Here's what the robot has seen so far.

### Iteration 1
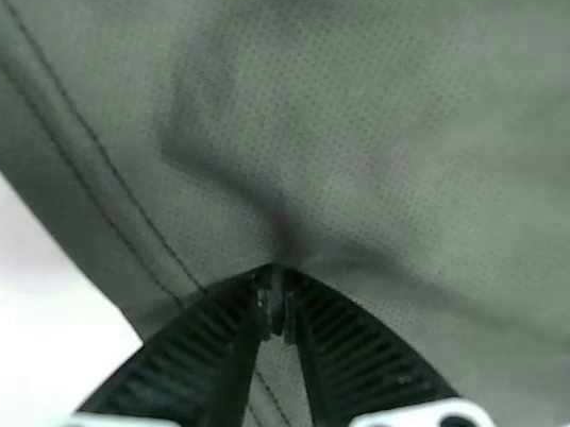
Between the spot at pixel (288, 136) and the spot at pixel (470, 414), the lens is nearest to the spot at pixel (470, 414).
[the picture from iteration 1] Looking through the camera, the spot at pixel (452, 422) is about 7.3 cm away.

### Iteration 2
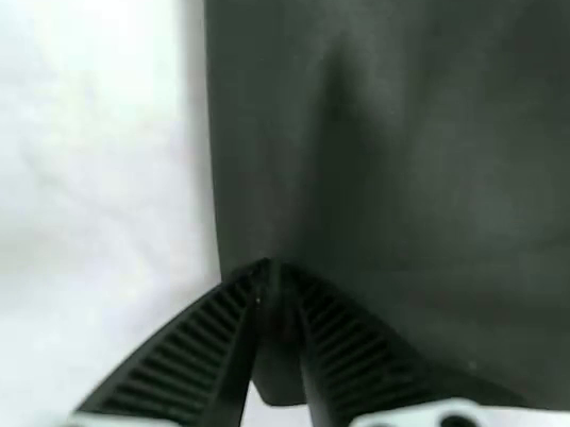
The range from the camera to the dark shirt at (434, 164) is 12.3 cm.
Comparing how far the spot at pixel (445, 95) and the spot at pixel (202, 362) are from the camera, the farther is the spot at pixel (445, 95).
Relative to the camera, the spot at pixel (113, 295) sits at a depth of 13.4 cm.
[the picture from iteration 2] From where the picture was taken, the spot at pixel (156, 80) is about 11.6 cm away.
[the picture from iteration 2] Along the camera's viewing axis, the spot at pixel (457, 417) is 7.6 cm out.
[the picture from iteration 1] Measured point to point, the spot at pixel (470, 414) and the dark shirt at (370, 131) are 6.3 cm apart.
